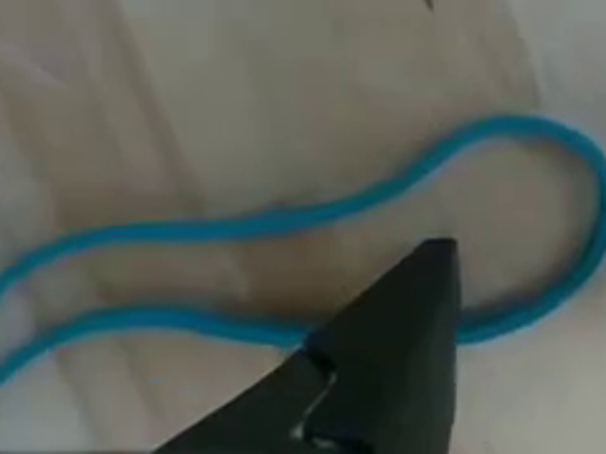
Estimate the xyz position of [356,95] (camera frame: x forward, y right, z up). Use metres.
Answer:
(0.097, 0.006, 0.015)

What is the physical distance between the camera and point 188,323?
0.354 feet

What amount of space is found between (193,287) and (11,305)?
0.021 metres

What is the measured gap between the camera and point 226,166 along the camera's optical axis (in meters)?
0.101

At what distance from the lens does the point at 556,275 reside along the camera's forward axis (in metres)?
0.102

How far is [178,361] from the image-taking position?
0.360 feet

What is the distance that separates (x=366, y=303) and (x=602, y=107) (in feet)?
0.122

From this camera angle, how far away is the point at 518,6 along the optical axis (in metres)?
0.091

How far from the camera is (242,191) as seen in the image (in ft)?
0.334

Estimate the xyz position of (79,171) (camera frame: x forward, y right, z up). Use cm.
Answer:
(10.3, -2.5, 0.7)

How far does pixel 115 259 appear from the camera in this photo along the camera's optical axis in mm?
106

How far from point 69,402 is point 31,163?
1.20 inches

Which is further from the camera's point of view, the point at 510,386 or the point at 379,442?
the point at 510,386

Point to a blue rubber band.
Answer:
[226,232]

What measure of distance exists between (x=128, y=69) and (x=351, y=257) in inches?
1.33

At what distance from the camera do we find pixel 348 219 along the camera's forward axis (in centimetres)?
10.2
